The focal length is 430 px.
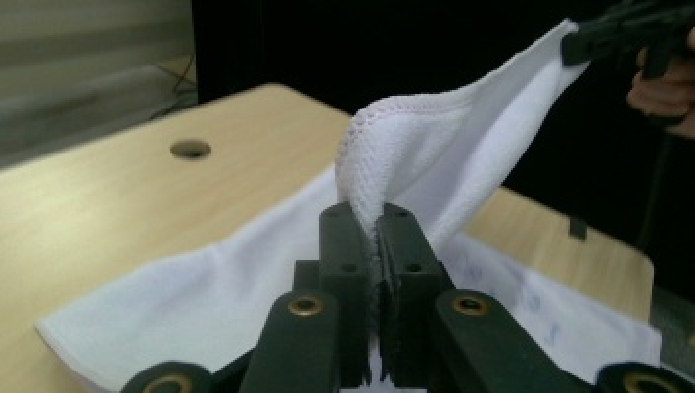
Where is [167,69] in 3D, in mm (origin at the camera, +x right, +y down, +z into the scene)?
(-934, -659, 2168)

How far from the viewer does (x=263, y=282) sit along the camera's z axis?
36.9cm

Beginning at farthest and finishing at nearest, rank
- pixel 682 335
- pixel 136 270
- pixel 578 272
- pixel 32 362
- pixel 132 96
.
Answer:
pixel 132 96
pixel 682 335
pixel 578 272
pixel 136 270
pixel 32 362

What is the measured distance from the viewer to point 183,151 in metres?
0.514

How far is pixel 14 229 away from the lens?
0.364m

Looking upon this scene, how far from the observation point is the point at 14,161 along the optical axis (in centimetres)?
141.7

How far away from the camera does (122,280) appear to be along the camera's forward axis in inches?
12.83

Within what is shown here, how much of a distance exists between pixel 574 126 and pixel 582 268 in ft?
2.245

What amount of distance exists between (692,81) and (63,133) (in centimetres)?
187.0

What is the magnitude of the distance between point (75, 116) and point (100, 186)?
1586mm

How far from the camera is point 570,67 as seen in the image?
333mm

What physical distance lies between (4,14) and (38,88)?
0.817 ft

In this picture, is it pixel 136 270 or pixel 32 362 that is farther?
pixel 136 270

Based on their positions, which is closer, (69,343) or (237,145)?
(69,343)

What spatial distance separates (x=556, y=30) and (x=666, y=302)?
166.7cm

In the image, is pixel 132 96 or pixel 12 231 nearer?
pixel 12 231

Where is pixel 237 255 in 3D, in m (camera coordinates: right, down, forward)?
(-0.101, 0.054, 0.383)

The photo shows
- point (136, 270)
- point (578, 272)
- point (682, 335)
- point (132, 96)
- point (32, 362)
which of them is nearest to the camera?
point (32, 362)

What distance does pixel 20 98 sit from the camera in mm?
1713

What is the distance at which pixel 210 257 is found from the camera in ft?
1.230

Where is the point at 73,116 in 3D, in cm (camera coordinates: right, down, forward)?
(-114.3, -33.5, 171.1)

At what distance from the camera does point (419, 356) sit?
0.244ft
